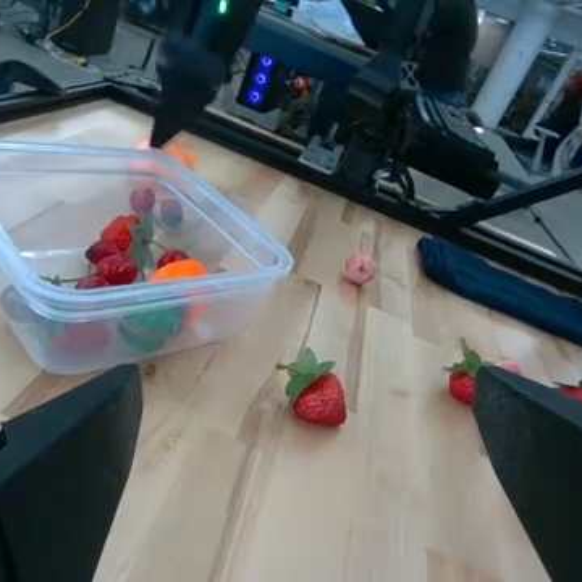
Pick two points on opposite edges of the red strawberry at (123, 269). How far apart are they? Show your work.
Real size ≈ 2.8 cm
Edge pixels: (97, 269), (138, 269)
Apparent size = 138 - 97 = 41 px
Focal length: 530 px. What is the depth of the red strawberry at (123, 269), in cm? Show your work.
Distance from the camera = focal length × real size / apparent size = 530 × 2.8 / 41 = 36.2 cm
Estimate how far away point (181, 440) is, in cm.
30.1
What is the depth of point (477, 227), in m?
0.840
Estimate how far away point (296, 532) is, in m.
0.276
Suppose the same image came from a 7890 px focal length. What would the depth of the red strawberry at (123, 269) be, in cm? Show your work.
Distance from the camera = focal length × real size / apparent size = 7890 × 2.8 / 41 = 538.8 cm
